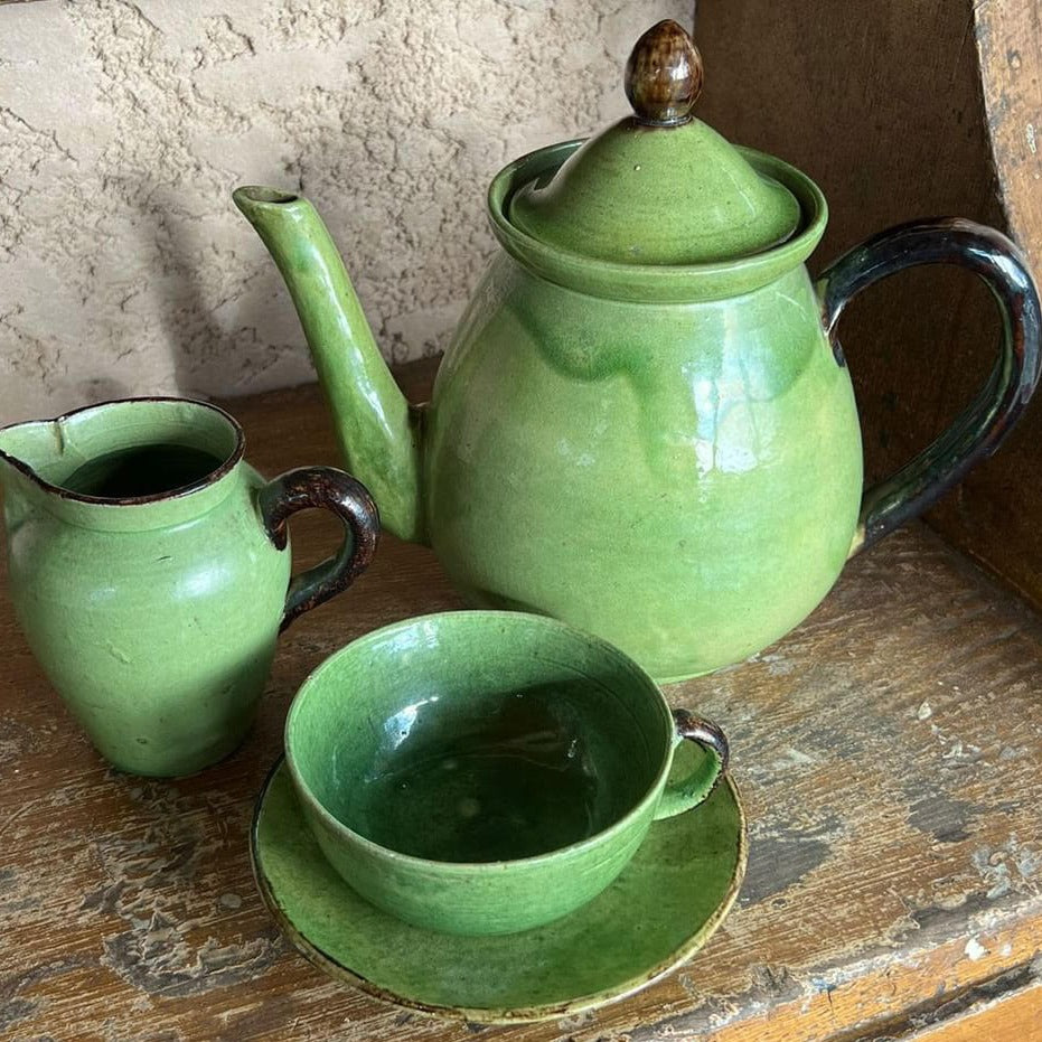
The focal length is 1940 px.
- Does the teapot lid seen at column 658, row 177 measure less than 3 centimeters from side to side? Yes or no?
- No
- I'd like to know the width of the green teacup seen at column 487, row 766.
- 9.9 centimeters
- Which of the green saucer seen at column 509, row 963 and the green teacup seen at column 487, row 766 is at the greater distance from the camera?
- The green teacup
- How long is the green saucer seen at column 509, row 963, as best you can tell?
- 12.7 centimeters
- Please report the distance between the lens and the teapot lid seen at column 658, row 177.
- 58.8 centimeters
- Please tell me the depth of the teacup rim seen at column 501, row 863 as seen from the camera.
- 51.5 centimeters
